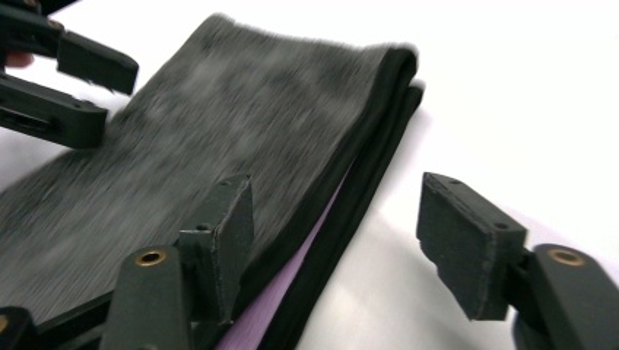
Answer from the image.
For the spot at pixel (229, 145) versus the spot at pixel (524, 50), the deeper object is the spot at pixel (524, 50).
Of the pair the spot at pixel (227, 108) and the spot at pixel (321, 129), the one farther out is the spot at pixel (227, 108).
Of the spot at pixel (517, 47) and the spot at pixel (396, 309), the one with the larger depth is the spot at pixel (517, 47).
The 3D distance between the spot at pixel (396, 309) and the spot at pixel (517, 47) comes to 15.8cm.
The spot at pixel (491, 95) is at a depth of 15.8cm.
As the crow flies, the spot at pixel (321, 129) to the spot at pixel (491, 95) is 9.0cm.
